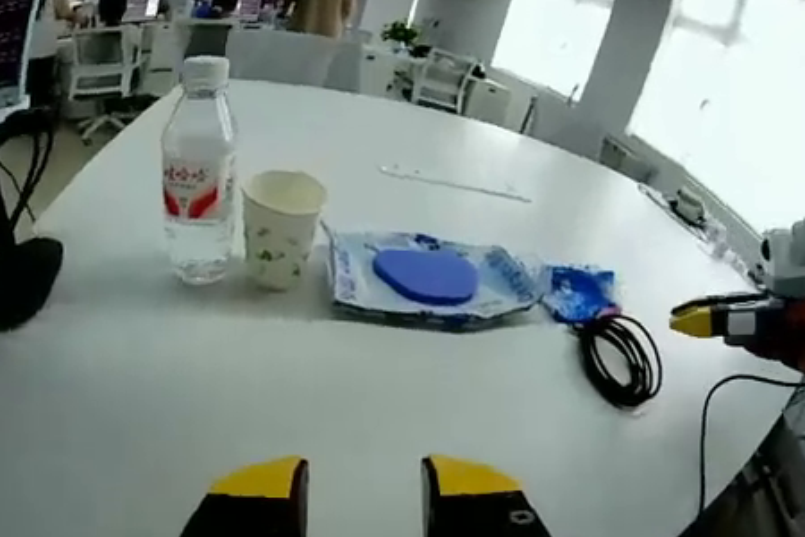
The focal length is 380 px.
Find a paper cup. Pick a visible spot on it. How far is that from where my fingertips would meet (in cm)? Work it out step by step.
Where the fingertips would meet: pixel (358, 440), depth ~ 12.4 cm
Paper cup: pixel (272, 221), depth ~ 25.7 cm
Ahead = object depth - fingertip depth = 25.7 - 12.4 = 13.3 cm
Right of the fingertips ~ -6.3 cm
Down from the fingertips ~ -10.2 cm
Straight-line distance = sqrt(ahead**2 + right**2 + down**2) = sqrt(13.3**2 + (-6.3)**2 + (-10.2)**2) = 17.9 cm
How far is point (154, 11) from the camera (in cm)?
225.4
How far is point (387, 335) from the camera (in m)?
0.297
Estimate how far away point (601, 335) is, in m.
0.352
